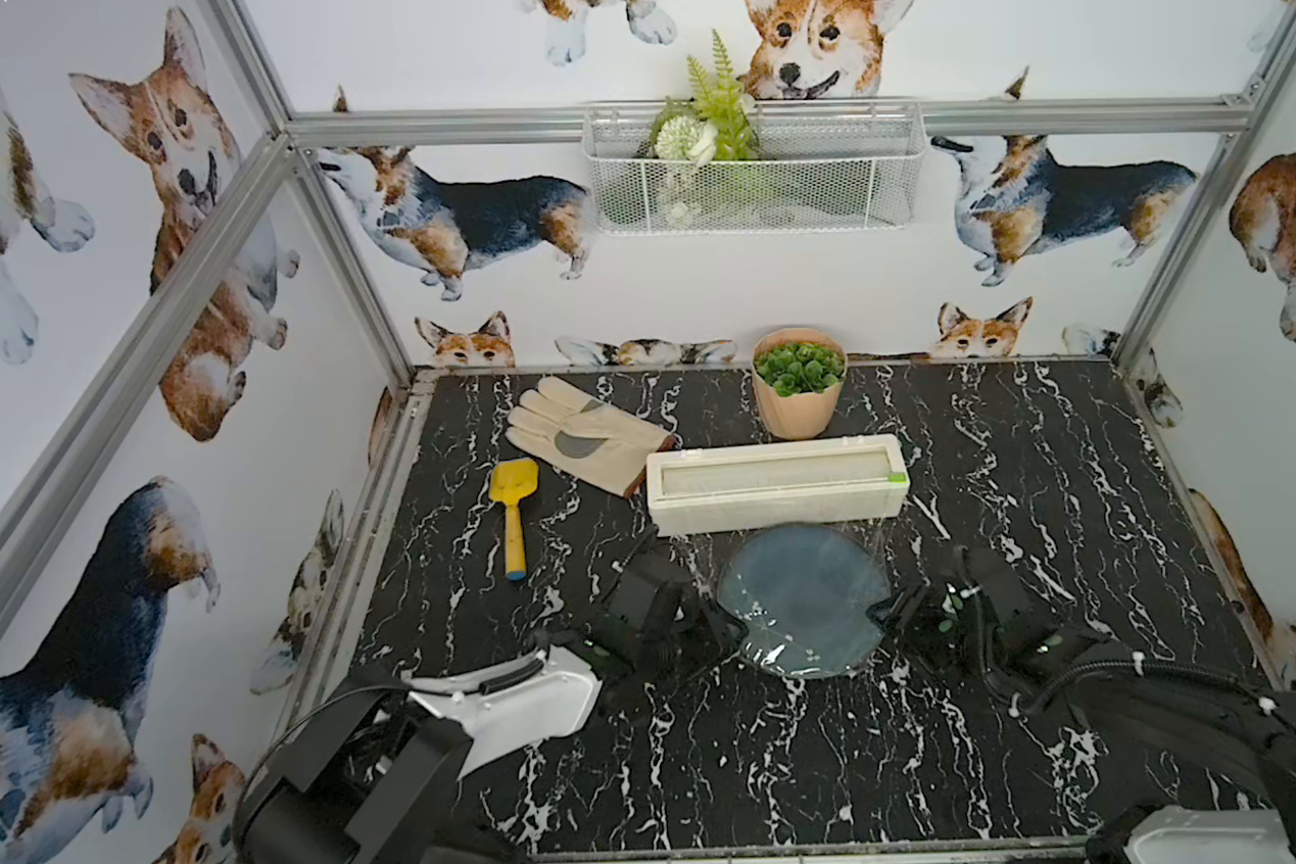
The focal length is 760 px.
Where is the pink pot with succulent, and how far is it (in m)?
(800, 372), 1.038 m
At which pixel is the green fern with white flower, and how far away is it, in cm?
(710, 131), 83.0 cm
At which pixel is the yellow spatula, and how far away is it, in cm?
(512, 480), 107.9 cm
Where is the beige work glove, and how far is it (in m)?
(600, 444), 1.134 m
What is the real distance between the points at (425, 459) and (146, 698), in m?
0.478
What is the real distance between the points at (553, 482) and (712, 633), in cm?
41.4
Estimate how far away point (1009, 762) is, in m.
0.848
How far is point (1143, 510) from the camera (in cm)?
106.4
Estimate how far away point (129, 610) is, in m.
0.694
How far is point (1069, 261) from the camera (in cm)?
114.5
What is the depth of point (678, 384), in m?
1.224
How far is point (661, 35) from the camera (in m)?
0.888
